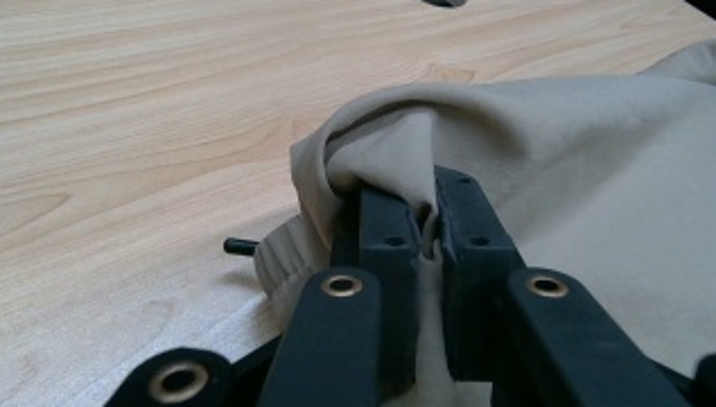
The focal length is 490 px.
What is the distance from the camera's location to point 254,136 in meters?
0.237

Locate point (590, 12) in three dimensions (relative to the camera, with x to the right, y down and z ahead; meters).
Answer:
(0.191, -0.157, 0.391)

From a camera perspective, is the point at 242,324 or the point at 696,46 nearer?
the point at 242,324

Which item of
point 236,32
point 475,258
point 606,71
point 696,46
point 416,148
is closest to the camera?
point 475,258

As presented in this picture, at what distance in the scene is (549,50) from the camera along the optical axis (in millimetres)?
341

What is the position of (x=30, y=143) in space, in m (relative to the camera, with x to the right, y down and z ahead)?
(-0.141, -0.026, 0.211)

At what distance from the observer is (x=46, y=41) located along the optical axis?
250 mm

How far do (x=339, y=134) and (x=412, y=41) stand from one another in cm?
22.9

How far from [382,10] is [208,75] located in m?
0.137

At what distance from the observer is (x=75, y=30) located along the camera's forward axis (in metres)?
0.260

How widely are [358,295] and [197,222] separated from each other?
14.8 centimetres

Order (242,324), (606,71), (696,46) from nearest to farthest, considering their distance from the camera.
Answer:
(242,324)
(696,46)
(606,71)

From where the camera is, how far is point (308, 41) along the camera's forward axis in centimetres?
29.3

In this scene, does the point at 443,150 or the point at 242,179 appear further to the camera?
the point at 242,179

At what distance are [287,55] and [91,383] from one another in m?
0.193

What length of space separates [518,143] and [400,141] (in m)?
0.041

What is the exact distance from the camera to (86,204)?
0.198 meters

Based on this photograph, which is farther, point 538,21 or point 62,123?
point 538,21

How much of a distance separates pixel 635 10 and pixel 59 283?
1.520ft

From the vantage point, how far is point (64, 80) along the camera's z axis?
0.776 ft

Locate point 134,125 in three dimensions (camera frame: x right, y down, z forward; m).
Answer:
(-0.104, -0.036, 0.227)

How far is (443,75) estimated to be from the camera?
0.297m

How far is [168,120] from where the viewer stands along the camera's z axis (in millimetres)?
233
